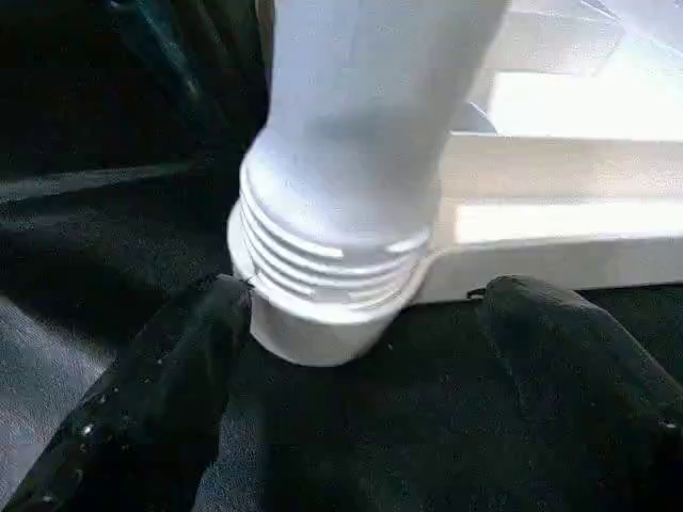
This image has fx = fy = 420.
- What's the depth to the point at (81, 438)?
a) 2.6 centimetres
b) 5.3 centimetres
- b
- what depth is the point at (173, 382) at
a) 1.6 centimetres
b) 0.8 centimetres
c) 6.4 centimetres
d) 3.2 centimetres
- c
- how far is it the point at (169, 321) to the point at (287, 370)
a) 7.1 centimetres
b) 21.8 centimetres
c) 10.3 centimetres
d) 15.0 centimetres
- a
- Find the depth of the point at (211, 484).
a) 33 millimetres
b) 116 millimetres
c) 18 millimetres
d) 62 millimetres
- b
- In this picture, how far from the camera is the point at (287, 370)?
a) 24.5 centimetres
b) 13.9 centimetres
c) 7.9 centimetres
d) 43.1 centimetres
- b
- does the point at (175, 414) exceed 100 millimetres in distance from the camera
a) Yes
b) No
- b
